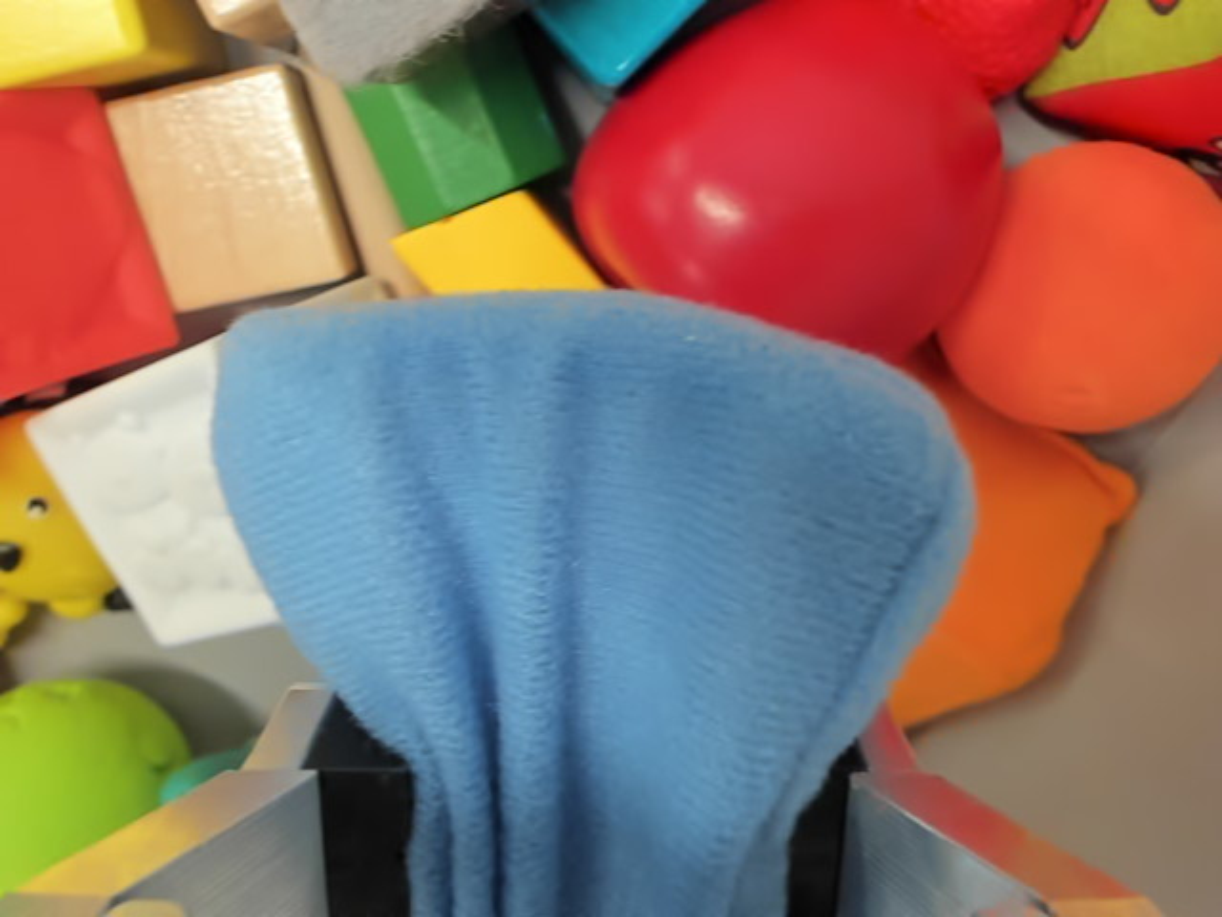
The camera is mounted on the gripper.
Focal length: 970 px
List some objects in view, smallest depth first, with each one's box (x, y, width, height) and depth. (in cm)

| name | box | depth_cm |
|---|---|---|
| red ball | [575, 0, 426, 357] | 16.6 |
| yellow block | [0, 0, 223, 88] | 17.7 |
| orange ball | [939, 141, 283, 291] | 18.7 |
| green block | [348, 29, 217, 198] | 19.3 |
| white textured block | [29, 340, 248, 306] | 19.3 |
| yellow block | [391, 191, 214, 103] | 19.8 |
| red block | [0, 88, 178, 311] | 19.9 |
| wooden block | [107, 65, 248, 246] | 20.8 |
| orange fabric toy | [890, 355, 246, 371] | 21.5 |
| wooden block | [296, 277, 92, 31] | 21.5 |
| wooden block | [302, 67, 124, 231] | 21.6 |
| yellow animal toy | [0, 413, 116, 233] | 21.9 |
| lime green ball | [0, 680, 189, 216] | 22.7 |

